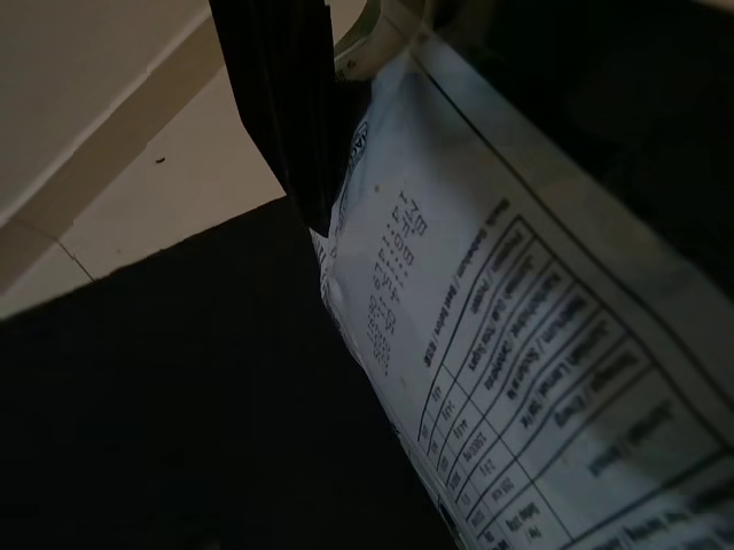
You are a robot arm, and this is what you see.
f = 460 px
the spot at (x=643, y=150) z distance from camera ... 6.4cm.
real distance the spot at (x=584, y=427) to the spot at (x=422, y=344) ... 2.9cm.
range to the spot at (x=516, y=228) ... 7.4cm.
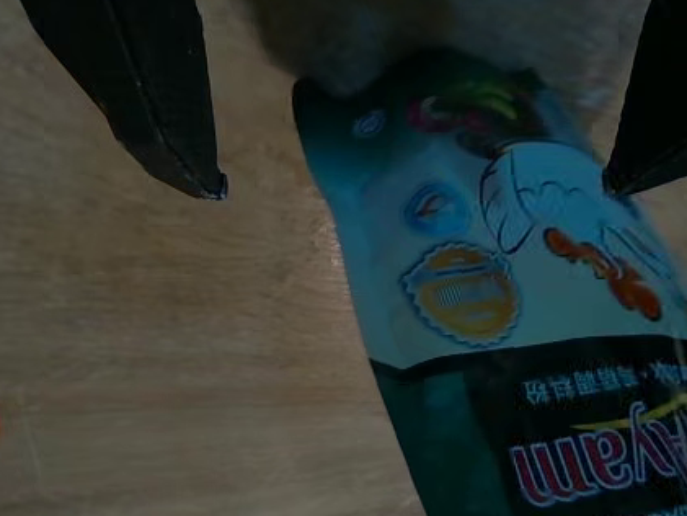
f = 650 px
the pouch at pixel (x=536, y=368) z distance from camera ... 11.6cm.
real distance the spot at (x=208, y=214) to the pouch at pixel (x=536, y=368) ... 10.0cm.
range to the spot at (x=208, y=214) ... 17.8cm.
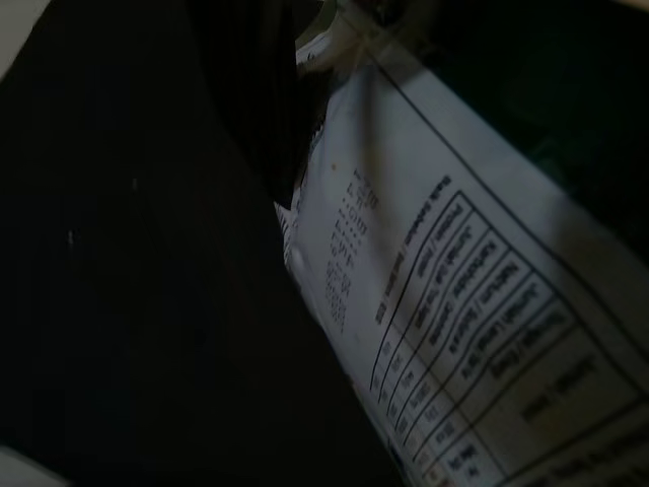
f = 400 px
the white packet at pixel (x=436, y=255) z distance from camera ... 8.2cm.
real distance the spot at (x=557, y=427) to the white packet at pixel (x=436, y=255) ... 3.7cm.
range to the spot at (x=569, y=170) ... 6.2cm.
